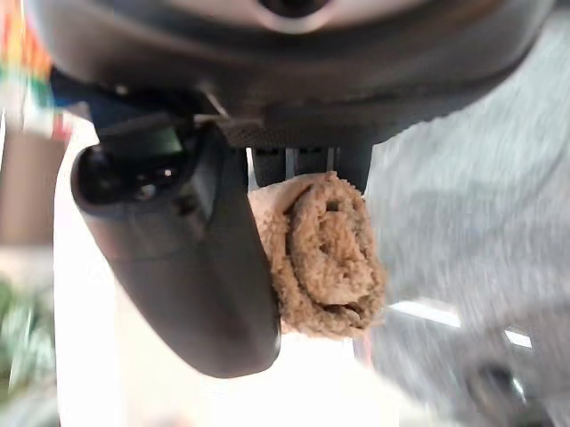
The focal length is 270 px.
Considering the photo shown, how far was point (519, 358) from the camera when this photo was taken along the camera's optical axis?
1.245ft

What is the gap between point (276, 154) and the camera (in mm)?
109

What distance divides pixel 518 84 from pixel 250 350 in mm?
524

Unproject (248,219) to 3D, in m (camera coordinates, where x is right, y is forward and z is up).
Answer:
(-0.010, 0.074, 0.001)

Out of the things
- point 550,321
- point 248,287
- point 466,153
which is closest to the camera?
point 248,287

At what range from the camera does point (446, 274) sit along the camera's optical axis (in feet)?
1.448

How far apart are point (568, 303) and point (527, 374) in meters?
0.113

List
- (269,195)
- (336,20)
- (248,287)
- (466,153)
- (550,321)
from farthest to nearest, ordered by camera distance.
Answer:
1. (466,153)
2. (550,321)
3. (269,195)
4. (248,287)
5. (336,20)

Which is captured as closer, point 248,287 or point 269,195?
point 248,287

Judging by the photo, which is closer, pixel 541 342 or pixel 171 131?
pixel 171 131

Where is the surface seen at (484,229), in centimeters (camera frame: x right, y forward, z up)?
(30.4, 41.1, -1.2)

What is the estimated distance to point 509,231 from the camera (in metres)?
0.390

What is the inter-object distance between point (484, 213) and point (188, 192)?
481 millimetres

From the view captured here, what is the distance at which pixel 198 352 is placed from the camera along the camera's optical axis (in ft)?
0.269

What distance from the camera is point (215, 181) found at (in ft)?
0.200

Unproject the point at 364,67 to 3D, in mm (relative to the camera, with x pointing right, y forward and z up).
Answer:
(14, 48, 28)

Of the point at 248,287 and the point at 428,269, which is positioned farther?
the point at 428,269

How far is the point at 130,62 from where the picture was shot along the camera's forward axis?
4.6 centimetres

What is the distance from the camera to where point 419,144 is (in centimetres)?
47.4

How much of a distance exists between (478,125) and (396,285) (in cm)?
29.1

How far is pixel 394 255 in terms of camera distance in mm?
493

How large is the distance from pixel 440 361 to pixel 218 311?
508mm

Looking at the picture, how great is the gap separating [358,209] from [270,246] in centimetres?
3.6
